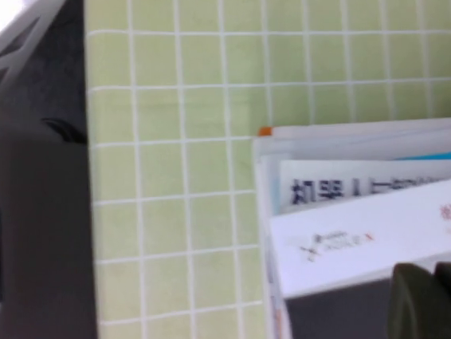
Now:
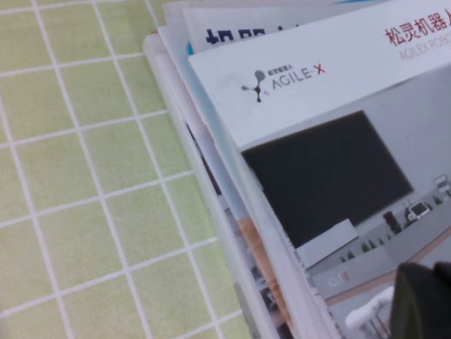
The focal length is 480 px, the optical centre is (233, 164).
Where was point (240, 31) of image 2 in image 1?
[321, 181]
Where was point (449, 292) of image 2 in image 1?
on the gripper
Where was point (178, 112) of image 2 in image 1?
[261, 209]
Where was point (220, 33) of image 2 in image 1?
[304, 182]
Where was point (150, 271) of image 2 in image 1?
[209, 318]
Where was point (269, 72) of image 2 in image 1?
[326, 237]
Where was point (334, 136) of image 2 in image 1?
[360, 299]
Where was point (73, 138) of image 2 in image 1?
[182, 202]
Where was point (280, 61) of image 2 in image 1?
[338, 228]
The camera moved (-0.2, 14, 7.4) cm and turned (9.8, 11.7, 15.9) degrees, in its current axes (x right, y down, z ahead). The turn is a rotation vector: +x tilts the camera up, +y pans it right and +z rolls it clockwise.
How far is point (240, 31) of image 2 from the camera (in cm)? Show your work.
Same point in image 1: (321, 181)
Lens distortion: small
Corrected for the turn = (321, 181) rotated by (-9.8, -11.7, -15.9) degrees = (236, 251)
Shift in y = 251 - 31 = 220 px
Pixels from centre = 251 - 164 = 87 px
Depth = (focal length × move down - pixels from centre × move ahead) / shift = (480 × 14 - 87 × 7.4) / 220 = (6720 - 643.8) / 220 = 6076.2 / 220 = 27.6 cm
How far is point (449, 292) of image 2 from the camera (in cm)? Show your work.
Same point in image 1: it moves with the camera, so can't triangulate
Depth by eye ≈ 9.6 cm
